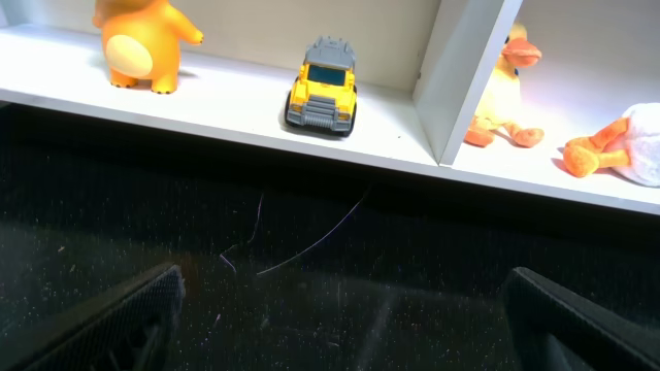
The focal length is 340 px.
Determine if the yellow truck sits right or left of the duck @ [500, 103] in the picture.
left
Does the yellow truck have a width smaller than 7 centimeters? Answer yes or no.
yes
